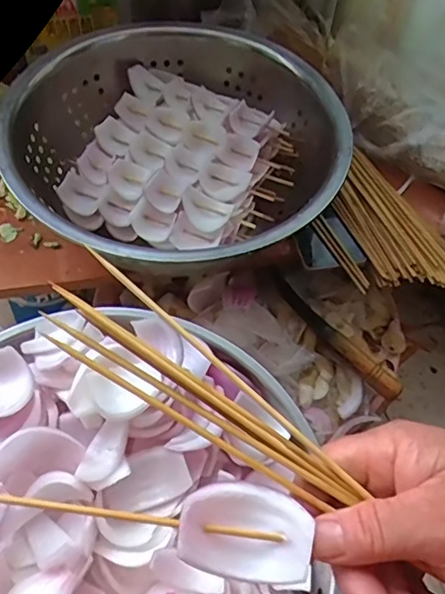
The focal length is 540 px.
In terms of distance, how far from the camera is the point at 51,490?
0.351 metres

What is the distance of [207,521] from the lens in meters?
0.237

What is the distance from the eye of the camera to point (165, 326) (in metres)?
0.395

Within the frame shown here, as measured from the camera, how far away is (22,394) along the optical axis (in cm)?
37.0

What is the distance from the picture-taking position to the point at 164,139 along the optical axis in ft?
1.966

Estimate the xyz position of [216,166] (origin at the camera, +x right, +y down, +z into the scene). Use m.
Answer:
(-0.007, -0.140, 0.573)

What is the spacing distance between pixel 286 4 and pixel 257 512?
697 mm

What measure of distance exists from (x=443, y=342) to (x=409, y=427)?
0.677 metres

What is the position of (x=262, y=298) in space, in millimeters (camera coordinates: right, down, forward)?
(47, 2, 623)

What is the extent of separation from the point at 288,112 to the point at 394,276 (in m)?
0.223

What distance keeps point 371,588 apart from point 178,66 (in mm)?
600

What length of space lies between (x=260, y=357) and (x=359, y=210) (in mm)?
213

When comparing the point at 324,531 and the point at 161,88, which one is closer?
the point at 324,531

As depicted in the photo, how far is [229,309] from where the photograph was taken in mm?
600

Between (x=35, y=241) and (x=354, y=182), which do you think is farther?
(x=354, y=182)

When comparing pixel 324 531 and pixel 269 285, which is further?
pixel 269 285

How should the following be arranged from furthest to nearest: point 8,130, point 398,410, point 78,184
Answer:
point 398,410 → point 78,184 → point 8,130

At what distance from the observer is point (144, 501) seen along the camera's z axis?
382 millimetres

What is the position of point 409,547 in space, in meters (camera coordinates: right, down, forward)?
(0.074, 0.100, 0.216)

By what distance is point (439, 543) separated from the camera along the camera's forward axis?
0.211m

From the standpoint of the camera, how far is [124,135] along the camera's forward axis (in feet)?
1.968

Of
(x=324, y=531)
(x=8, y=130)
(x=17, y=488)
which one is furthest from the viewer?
(x=8, y=130)

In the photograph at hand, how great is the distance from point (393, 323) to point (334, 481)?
471mm
